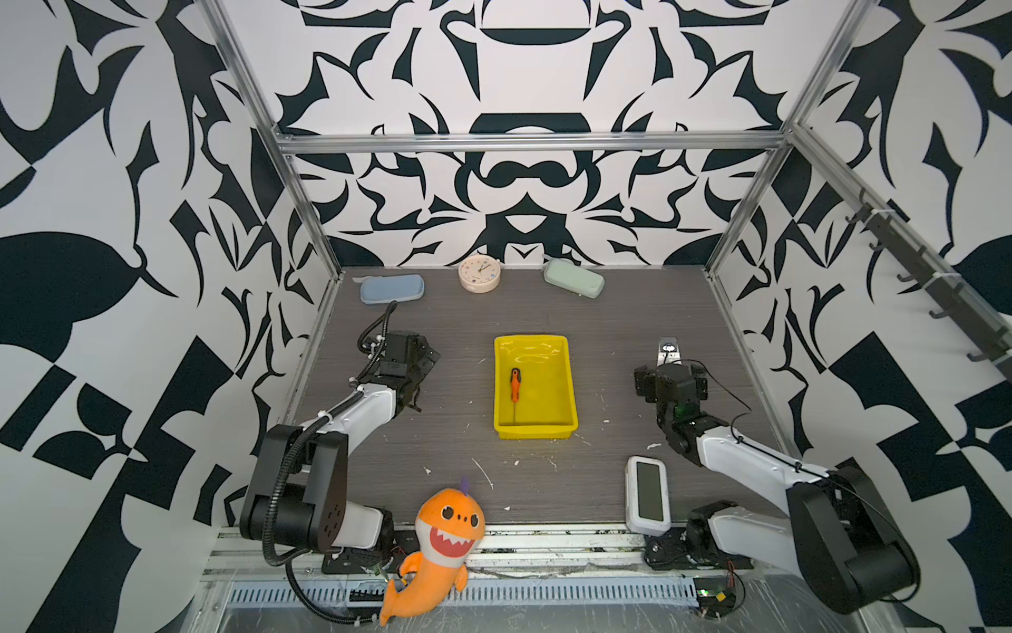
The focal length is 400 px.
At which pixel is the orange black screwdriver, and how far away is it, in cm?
(516, 373), 97.5 cm
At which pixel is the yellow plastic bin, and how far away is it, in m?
(545, 410), 0.936 m
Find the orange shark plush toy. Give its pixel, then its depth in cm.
(449, 522), 71.0 cm
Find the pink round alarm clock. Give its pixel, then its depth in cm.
(478, 274), 118.9 cm
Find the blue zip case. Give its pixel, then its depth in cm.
(391, 287), 115.1 cm
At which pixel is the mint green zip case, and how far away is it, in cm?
(580, 279), 118.3 cm
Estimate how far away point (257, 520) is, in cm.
43.1
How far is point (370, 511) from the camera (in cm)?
63.1
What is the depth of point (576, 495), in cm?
82.5
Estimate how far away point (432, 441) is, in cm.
90.0
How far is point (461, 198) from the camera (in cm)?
110.1
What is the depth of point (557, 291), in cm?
118.1
